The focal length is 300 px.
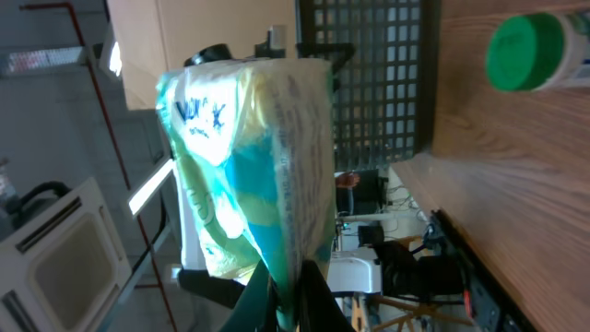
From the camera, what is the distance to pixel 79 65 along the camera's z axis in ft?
9.813

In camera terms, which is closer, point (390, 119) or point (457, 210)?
point (457, 210)

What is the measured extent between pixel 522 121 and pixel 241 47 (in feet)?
2.513

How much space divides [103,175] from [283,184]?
3759 millimetres

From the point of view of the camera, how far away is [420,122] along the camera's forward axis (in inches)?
24.63

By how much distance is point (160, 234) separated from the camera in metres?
3.742

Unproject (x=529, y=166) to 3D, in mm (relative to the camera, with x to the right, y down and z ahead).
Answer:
(285, 2, 356)

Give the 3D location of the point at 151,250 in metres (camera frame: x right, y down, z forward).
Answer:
(-1.672, 1.019, 3.539)

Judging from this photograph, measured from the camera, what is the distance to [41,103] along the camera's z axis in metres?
2.884

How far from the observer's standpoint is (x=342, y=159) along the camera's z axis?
63.2cm

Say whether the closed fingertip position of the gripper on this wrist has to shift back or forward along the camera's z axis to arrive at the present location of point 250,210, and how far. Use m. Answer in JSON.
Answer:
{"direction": "back", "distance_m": 0.020}

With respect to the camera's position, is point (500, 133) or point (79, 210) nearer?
point (500, 133)

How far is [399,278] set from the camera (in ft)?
1.542

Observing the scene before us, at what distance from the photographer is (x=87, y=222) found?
229.5cm

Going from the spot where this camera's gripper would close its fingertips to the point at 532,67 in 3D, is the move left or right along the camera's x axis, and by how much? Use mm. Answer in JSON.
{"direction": "right", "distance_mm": 198}

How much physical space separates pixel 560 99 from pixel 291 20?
2.465 feet

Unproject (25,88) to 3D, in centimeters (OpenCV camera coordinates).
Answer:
(-254.0, -72.9, 282.0)

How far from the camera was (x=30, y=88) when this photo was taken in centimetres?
284.4

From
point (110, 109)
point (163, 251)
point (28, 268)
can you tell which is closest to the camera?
point (28, 268)

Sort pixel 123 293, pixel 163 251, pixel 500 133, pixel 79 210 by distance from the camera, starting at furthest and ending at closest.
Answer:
1. pixel 163 251
2. pixel 123 293
3. pixel 79 210
4. pixel 500 133

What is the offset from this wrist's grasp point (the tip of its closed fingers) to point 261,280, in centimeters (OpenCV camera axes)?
(-0.8, -0.5, -1.9)

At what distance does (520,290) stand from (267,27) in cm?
86.6

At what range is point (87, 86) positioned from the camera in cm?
305.1

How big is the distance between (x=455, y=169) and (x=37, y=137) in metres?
3.617

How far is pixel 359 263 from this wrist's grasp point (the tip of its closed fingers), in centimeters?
40.9

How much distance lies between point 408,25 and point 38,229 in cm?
235.9

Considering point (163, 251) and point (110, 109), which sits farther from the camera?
point (163, 251)
